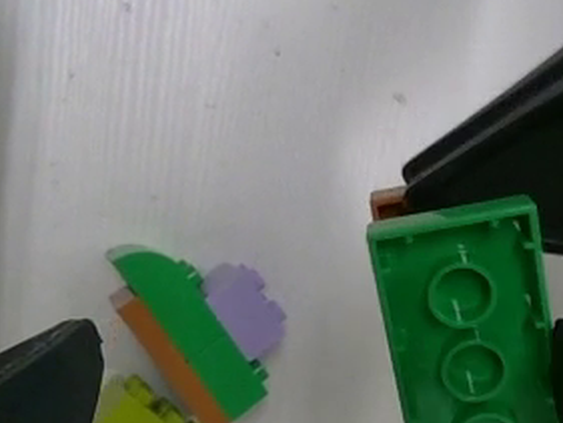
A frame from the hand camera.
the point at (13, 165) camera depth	12.2 inches
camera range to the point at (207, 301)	11.9 inches
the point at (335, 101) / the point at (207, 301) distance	4.2 inches
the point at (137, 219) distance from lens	12.8 inches
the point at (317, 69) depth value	13.6 inches
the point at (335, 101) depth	13.7 inches
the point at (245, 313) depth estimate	12.2 inches
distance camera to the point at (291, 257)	13.6 inches
